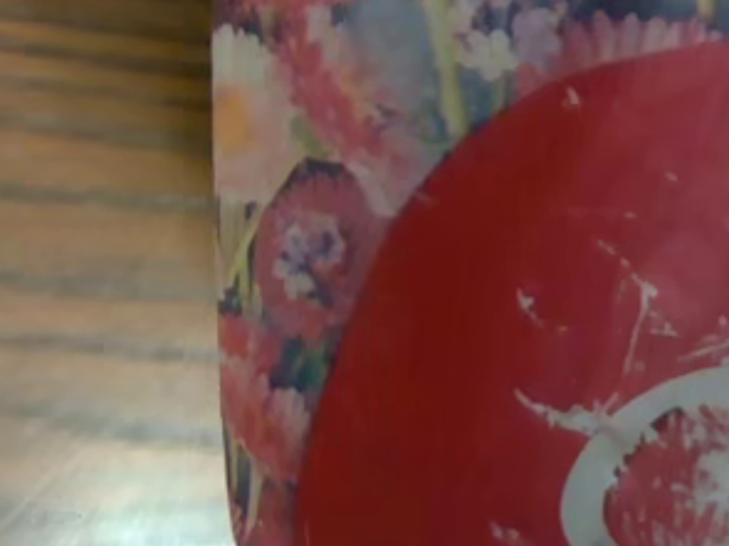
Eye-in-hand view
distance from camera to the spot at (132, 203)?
16.0cm from the camera.

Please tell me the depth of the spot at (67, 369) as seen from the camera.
16.3cm, roughly.

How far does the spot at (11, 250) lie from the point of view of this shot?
It's roughly 15.8cm from the lens.

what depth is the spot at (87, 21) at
15.4cm from the camera.

